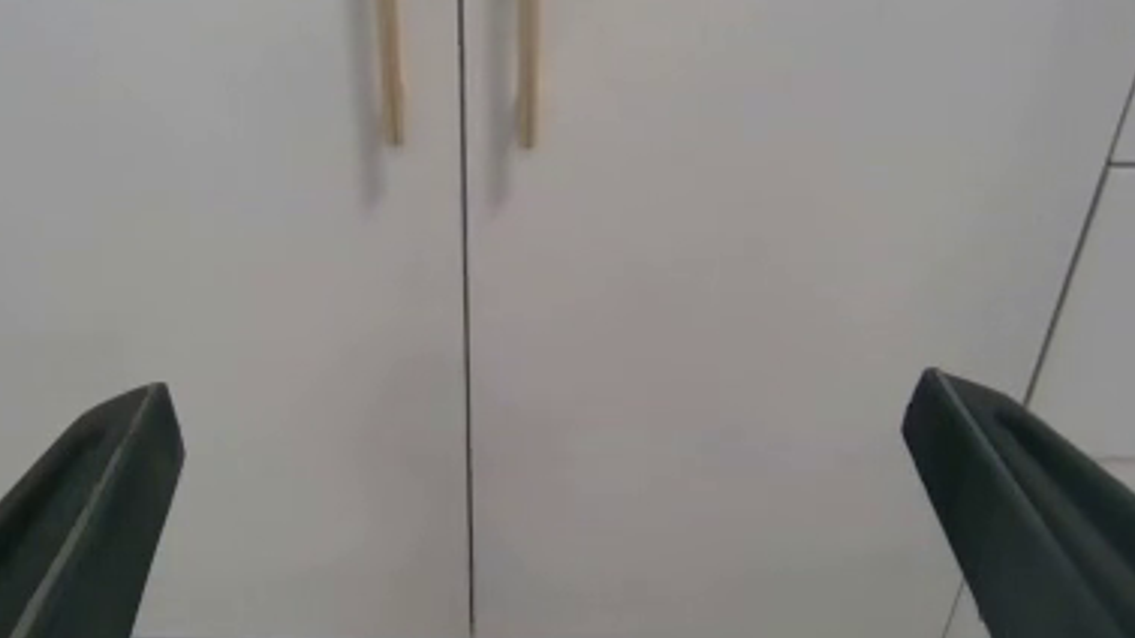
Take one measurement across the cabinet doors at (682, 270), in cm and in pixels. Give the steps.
Physical size ≈ 40.9 cm
Endpoints: (472, 266), (1059, 279)
Size in the image = sqrt((1059 - 472)^2 + (279 - 266)^2) = 587 px
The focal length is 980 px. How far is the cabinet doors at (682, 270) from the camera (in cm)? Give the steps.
Depth = focal length * physical size / size in the image = 980 * 40.9 / 587 = 68.3 cm
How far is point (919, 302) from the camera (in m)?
0.688
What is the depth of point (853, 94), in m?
0.608
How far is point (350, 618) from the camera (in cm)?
88.4
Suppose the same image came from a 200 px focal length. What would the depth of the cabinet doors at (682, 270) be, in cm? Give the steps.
Depth = focal length * physical size / size in the image = 200 * 40.9 / 587 = 13.9 cm
